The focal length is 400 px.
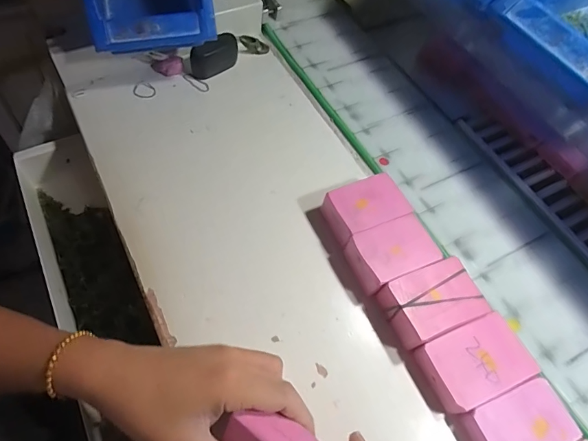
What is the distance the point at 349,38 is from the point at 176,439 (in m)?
0.499

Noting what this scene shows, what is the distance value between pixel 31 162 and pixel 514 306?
539 millimetres

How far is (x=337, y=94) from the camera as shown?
1.558 ft

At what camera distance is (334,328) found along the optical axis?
0.345 meters

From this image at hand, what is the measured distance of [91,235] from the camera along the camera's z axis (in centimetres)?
46.4

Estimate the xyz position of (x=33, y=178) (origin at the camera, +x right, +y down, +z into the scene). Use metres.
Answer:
(-0.325, -0.052, 0.469)

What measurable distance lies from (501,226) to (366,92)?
20.9 centimetres

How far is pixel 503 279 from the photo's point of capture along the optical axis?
384mm

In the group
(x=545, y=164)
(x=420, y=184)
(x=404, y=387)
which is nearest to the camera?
(x=404, y=387)

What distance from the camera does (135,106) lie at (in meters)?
0.442

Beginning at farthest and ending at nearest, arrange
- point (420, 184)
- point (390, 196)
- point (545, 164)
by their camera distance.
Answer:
1. point (545, 164)
2. point (420, 184)
3. point (390, 196)

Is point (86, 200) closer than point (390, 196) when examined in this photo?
No

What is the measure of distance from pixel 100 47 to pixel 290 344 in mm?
335

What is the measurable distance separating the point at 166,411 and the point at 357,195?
0.791 feet

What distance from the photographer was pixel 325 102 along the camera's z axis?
468mm

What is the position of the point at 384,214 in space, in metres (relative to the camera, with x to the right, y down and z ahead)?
(0.081, -0.005, 0.372)

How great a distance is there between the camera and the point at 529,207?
0.432m

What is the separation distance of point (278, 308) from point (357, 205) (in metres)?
0.119

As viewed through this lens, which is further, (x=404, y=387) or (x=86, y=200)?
(x=86, y=200)

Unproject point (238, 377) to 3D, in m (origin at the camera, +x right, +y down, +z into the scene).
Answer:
(-0.036, 0.098, 0.248)

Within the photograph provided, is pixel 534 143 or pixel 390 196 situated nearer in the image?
pixel 390 196

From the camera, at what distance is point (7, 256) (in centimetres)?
100.9

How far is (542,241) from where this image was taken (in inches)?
16.13
